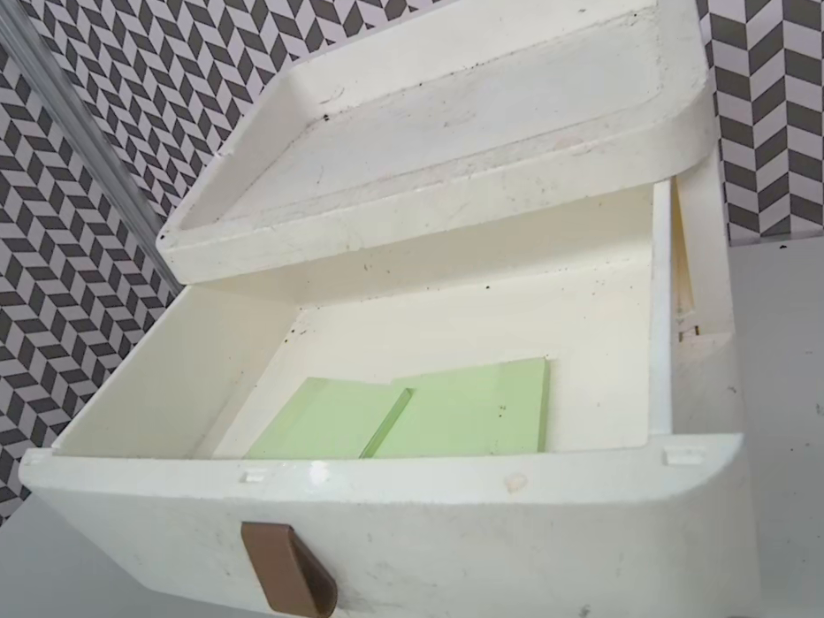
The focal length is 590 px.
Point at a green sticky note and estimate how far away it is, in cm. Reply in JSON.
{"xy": [478, 408], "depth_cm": 25.4}
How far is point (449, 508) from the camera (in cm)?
15.2
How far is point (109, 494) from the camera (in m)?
0.211
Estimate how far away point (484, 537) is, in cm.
15.5
